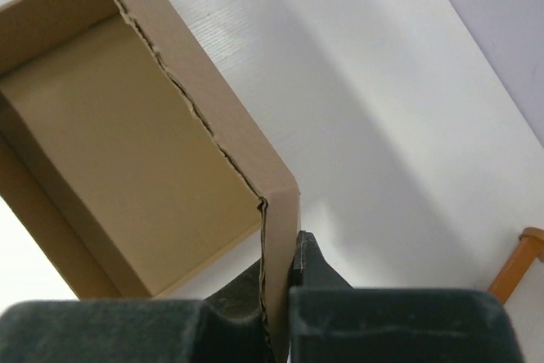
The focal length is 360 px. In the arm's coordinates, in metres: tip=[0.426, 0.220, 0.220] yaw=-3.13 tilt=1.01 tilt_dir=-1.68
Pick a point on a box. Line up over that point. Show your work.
Box: at (110, 137)
Spot straight below the gripper: (268, 241)
Offset right in the image ≈ -0.152 m
Offset up in the image ≈ 0.098 m
Image right, in the arm's axes = (cos(yaw), sin(yaw)) = (cos(-3.13), sin(-3.13)) = (-1.000, -0.012)
Image up, in the arm's axes = (-sin(yaw), cos(yaw)) = (0.012, -1.000)
Move = offset right × image right + offset up × image up = -0.152 × (-1.000, -0.012) + 0.098 × (0.012, -1.000) = (0.153, -0.096) m
New position = tip + move = (0.426, 0.220) + (0.153, -0.096) = (0.579, 0.124) m
Distance to move = √(0.153² + (-0.096)²) = 0.181 m
Lined up already (within 0.02 m)? 0.181 ≥ 0.02, so no
